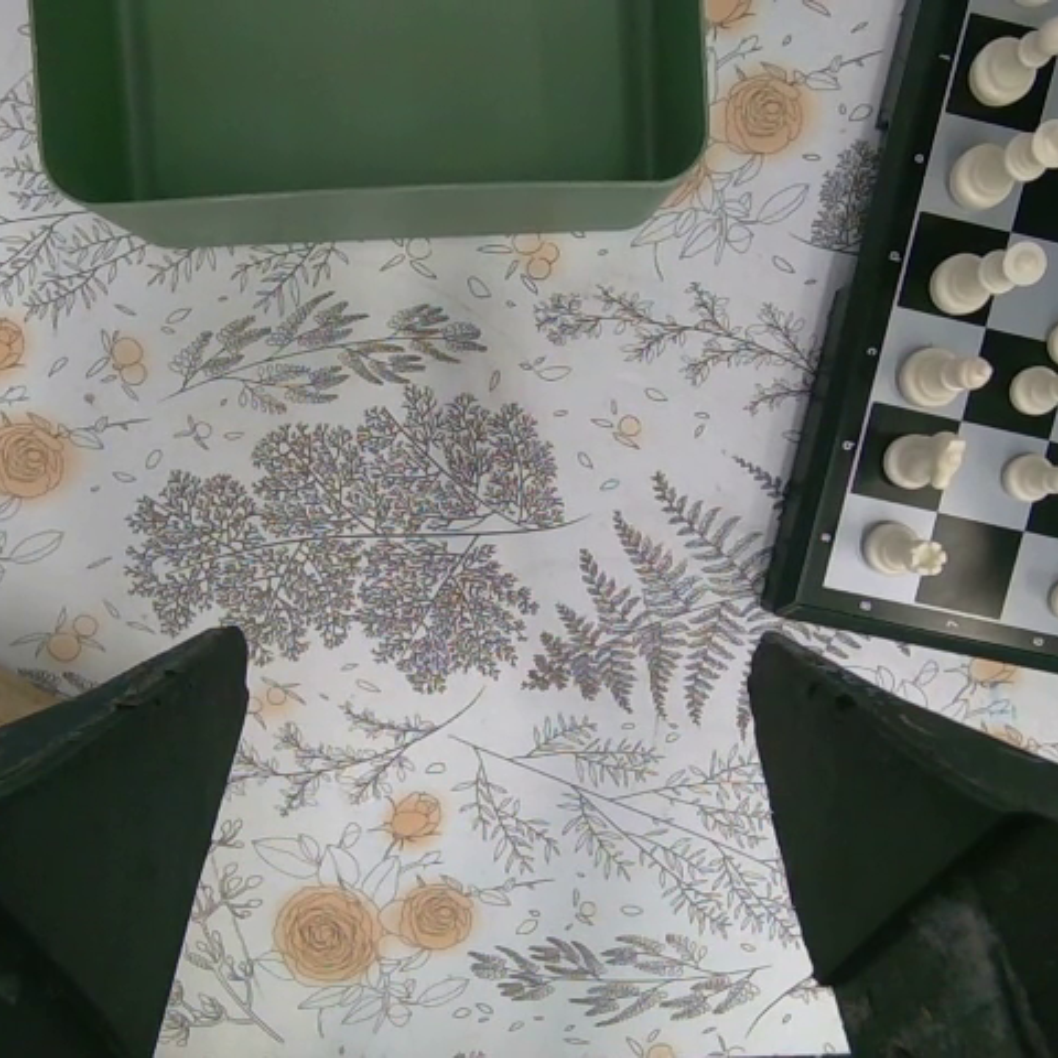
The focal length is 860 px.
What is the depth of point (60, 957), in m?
0.088
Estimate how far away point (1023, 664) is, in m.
0.299
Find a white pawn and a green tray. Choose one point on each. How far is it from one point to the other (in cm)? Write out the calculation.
White pawn: at (1037, 391), depth ≈ 28.0 cm
Green tray: at (208, 122), depth ≈ 28.5 cm
Difference in the image plane ≈ 28.9 cm
Depth difference = 28.5 − 28.0 = 0.5 cm
Distance = √(difference in the image plane² + depth difference²) = √(28.9² + 0.5²) = 28.9 cm
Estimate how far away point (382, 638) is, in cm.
30.7
